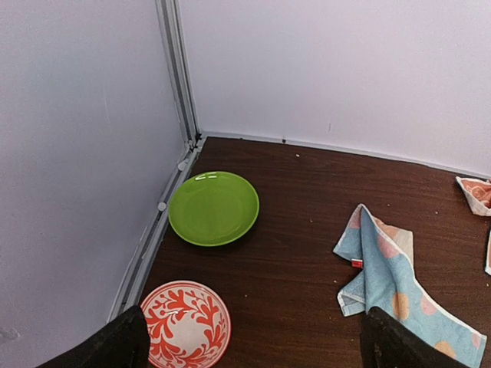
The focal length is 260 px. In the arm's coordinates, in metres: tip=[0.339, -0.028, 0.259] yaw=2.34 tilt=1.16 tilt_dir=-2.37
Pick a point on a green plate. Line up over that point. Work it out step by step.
Green plate: at (213, 208)
Going straight down, the gripper lands at: (254, 364)
Offset right in the picture ≈ -0.068 m
Offset up in the picture ≈ 0.243 m
Picture right, in the arm's axes = (cos(yaw), sin(yaw)) = (cos(2.34), sin(2.34)) = (-0.696, 0.718)
Picture up, in the arm's axes = (-sin(yaw), cos(yaw)) = (-0.718, -0.696)
Move = offset right * picture right + offset up * picture up = -0.068 * (-0.696, 0.718) + 0.243 * (-0.718, -0.696) = (-0.127, -0.218) m
Goal = tip + move = (0.339, -0.028) + (-0.127, -0.218) = (0.212, -0.246) m
Length of the move = sqrt((-0.127)^2 + (-0.218)^2) = 0.252 m
Lined up to begin with (within 0.02 m)? 0.252 >= 0.02, so no
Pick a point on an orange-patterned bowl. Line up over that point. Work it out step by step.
Orange-patterned bowl: at (186, 316)
Going straight down, the gripper lands at: (254, 364)
Offset right in the picture ≈ -0.089 m
Offset up in the picture ≈ 0.059 m
Picture right, in the arm's axes = (cos(yaw), sin(yaw)) = (cos(2.34), sin(2.34)) = (-0.696, 0.718)
Picture up, in the arm's axes = (-sin(yaw), cos(yaw)) = (-0.718, -0.696)
Move = offset right * picture right + offset up * picture up = -0.089 * (-0.696, 0.718) + 0.059 * (-0.718, -0.696) = (0.020, -0.105) m
Goal = tip + move = (0.339, -0.028) + (0.020, -0.105) = (0.359, -0.133) m
Length of the move = sqrt(0.020^2 + (-0.105)^2) = 0.107 m
Lined up to begin with (within 0.02 m)? 0.107 >= 0.02, so no
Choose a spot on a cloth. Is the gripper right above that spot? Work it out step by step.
Cloth: at (387, 285)
Going straight down, the gripper lands at: (254, 364)
Offset right in the picture ≈ 0.183 m
Offset up in the picture ≈ 0.087 m
Picture right, in the arm's axes = (cos(yaw), sin(yaw)) = (cos(2.34), sin(2.34)) = (-0.696, 0.718)
Picture up, in the arm's axes = (-sin(yaw), cos(yaw)) = (-0.718, -0.696)
Move = offset right * picture right + offset up * picture up = 0.183 * (-0.696, 0.718) + 0.087 * (-0.718, -0.696) = (-0.190, 0.071) m
Goal = tip + move = (0.339, -0.028) + (-0.190, 0.071) = (0.149, 0.043) m
Length of the move = sqrt((-0.190)^2 + 0.071^2) = 0.203 m
Lined up (within 0.02 m)? 0.203 >= 0.02, so no
